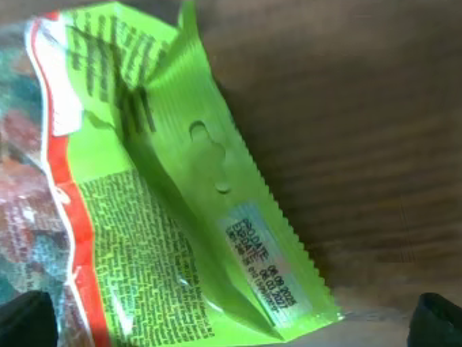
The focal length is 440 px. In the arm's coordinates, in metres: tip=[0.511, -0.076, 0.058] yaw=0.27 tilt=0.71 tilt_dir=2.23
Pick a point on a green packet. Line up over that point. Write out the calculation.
Green packet: pixel (60, 178)
Going straight down, the gripper lands at: (273, 294)
Error right in the picture ~ -0.072 m
Error up in the picture ~ 0.037 m
Picture right, in the arm's axes = (cos(yaw), sin(yaw)) = (cos(0.27), sin(0.27)) = (0.964, 0.267)
Picture up, in the arm's axes = (-sin(yaw), cos(yaw)) = (-0.267, 0.964)
Move = error right * picture right + error up * picture up = -0.072 * (0.964, 0.267) + 0.037 * (-0.267, 0.964) = (-0.079, 0.016) m
New position = tip + move = (0.511, -0.076) + (-0.079, 0.016) = (0.432, -0.060) m
Distance to move = sqrt((-0.079)**2 + 0.016**2) = 0.081 m
Already lined up (within 0.02 m)? 0.081 >= 0.02, so no
